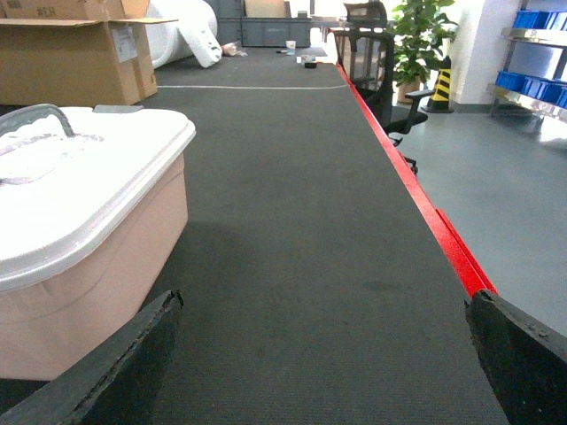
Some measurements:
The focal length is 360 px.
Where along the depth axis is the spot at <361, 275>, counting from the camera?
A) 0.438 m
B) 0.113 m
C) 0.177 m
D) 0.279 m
A
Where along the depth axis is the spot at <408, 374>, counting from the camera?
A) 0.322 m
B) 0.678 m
A
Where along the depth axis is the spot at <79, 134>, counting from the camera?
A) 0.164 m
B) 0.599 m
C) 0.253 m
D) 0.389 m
D
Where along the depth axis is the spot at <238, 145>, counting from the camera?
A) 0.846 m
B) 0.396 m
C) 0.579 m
A
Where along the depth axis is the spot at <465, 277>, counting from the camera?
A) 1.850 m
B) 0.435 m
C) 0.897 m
B
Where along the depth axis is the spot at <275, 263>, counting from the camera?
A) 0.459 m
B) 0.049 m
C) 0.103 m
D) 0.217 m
A
